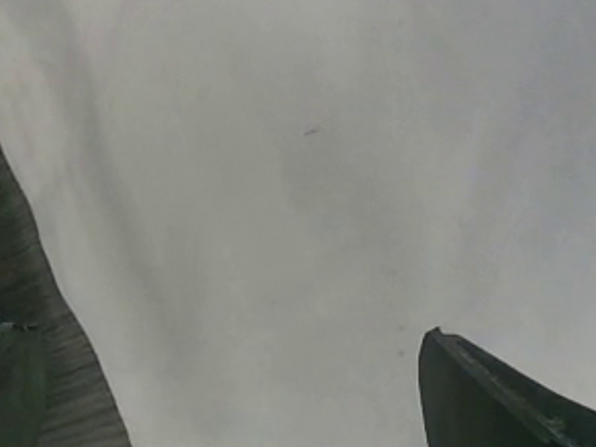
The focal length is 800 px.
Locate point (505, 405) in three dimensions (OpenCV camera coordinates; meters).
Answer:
(0.027, 0.024, 0.106)

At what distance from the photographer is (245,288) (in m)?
0.229

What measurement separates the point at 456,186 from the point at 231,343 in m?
0.079

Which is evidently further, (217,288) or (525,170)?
(217,288)

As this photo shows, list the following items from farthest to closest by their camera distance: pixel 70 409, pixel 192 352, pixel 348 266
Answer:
pixel 70 409 → pixel 192 352 → pixel 348 266

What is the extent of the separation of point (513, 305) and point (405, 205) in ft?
0.120

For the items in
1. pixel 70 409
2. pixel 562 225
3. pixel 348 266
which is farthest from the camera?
pixel 70 409

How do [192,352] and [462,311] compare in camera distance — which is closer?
[462,311]

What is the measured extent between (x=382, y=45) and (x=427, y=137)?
0.026 meters

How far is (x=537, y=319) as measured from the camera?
0.200 metres

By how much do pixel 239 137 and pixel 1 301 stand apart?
0.345ft

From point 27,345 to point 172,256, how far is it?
102 millimetres

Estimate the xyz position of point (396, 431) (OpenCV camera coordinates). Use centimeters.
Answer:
(2.7, 5.6, 21.7)

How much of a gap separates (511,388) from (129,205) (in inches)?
6.05

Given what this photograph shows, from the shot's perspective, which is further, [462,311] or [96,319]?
[96,319]

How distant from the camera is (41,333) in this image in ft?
0.849

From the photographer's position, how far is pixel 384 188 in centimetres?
21.0

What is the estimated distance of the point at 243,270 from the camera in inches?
8.99

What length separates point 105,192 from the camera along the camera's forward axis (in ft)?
0.796

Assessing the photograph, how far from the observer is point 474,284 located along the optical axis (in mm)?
205

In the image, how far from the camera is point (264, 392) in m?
0.230

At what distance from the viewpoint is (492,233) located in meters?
0.201

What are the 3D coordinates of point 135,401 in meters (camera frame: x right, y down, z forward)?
(-0.051, 0.056, 0.247)
